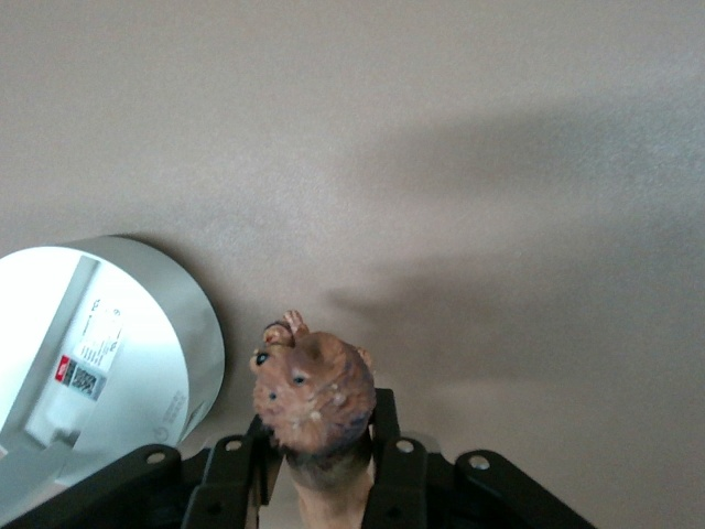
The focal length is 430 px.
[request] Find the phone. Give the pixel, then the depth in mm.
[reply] phone not found
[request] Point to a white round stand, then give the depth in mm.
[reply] (105, 358), 199mm
